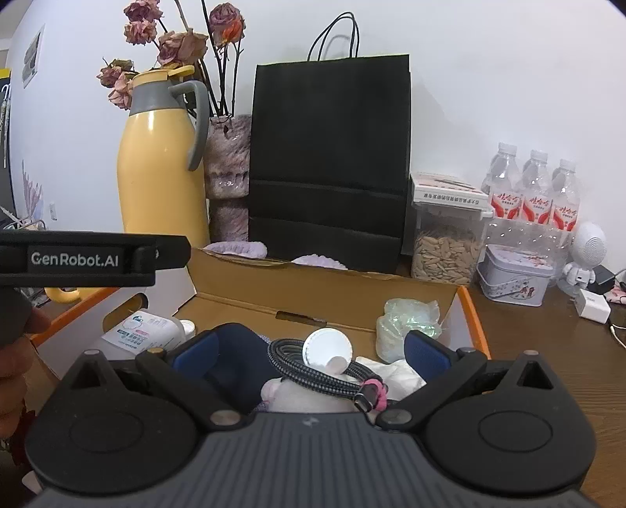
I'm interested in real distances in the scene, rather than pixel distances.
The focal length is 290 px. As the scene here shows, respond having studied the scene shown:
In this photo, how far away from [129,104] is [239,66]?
241mm

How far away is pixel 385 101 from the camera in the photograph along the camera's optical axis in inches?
13.44

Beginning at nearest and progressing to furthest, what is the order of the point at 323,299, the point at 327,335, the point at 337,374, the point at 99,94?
1. the point at 337,374
2. the point at 327,335
3. the point at 323,299
4. the point at 99,94

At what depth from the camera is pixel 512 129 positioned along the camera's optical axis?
37.4cm

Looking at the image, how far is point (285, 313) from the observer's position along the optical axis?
334 millimetres

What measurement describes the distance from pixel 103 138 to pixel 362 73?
0.866 m

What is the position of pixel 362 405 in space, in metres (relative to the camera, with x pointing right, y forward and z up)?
(0.030, 0.158, -0.086)

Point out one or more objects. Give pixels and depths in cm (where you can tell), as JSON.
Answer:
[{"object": "larger white cap", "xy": [327, 348], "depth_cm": 20.5}, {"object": "seed jar", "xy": [446, 250], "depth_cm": 38.2}, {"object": "coiled black braided cable", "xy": [313, 371]}, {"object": "box", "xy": [313, 289], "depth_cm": 30.7}]

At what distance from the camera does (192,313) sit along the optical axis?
327 millimetres

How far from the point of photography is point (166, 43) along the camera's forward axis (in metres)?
0.310

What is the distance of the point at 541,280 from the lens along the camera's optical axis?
32.9 centimetres

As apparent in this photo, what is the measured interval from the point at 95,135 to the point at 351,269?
3.185ft

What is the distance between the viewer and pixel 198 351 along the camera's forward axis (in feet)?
0.353

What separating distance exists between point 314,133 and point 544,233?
0.410 meters

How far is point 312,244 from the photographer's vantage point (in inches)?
18.26

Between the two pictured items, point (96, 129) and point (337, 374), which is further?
point (96, 129)

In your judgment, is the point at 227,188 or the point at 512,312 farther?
the point at 227,188

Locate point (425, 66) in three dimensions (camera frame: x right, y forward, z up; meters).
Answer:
(0.193, 0.389, 0.333)
